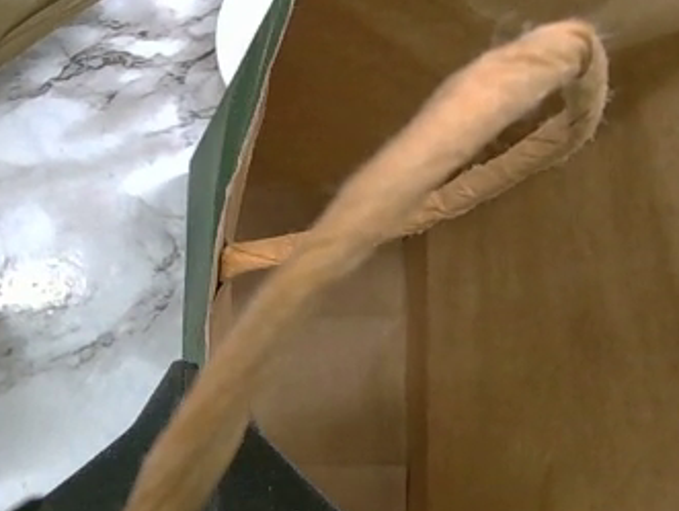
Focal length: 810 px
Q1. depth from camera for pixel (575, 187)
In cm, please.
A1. 22.9 cm

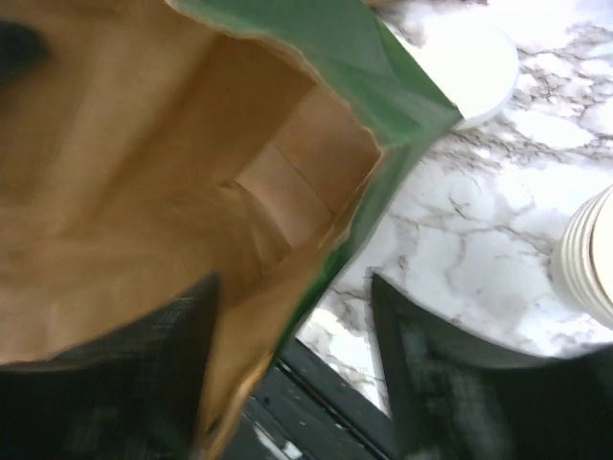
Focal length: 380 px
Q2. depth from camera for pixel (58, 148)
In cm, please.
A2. 17.2 cm

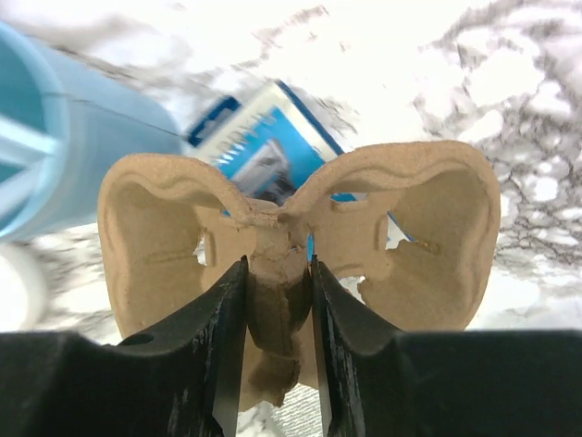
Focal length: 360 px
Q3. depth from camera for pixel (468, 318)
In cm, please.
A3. 17.8 cm

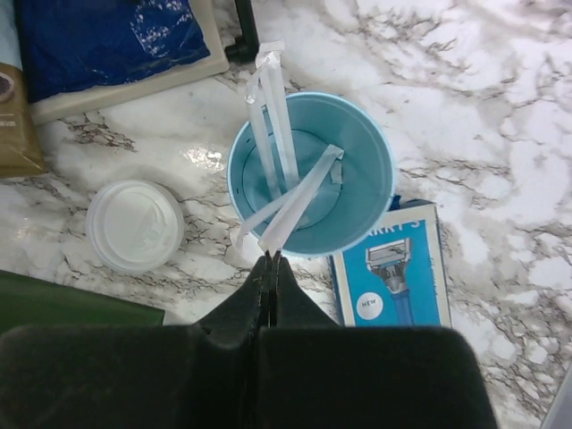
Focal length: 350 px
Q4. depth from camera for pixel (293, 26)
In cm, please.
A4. 36.2 cm

